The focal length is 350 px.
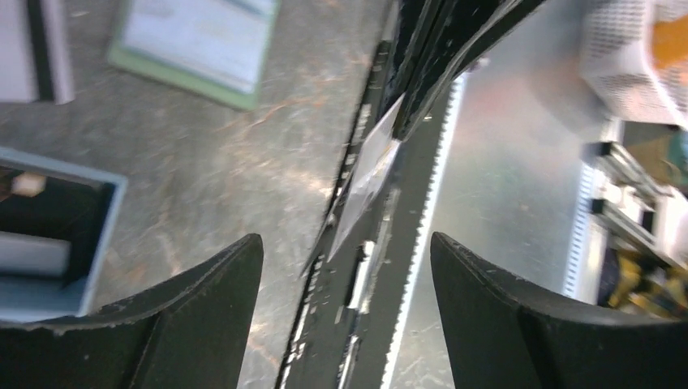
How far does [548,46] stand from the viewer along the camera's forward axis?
21.98 inches

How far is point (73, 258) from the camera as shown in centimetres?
20.2

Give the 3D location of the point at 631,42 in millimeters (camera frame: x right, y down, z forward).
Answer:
(420, -229, 518)

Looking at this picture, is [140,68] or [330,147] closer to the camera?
[140,68]

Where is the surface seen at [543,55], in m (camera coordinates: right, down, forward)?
(0.307, -0.222, 0.550)

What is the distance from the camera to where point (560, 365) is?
0.058 metres

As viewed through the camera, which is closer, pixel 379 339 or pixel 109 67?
pixel 109 67

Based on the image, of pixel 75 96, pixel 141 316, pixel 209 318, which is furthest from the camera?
pixel 75 96

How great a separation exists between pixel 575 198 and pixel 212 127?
1.956 ft

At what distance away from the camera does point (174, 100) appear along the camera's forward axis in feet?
0.867

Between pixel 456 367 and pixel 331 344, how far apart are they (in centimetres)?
24.7

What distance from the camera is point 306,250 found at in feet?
1.066

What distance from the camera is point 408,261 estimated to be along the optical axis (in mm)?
391

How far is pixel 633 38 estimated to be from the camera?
1.697 feet

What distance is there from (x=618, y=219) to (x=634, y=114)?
0.198 meters

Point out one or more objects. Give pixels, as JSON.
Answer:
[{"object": "card", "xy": [369, 174]}]

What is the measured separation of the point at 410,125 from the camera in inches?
4.52

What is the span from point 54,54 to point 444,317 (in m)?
0.281
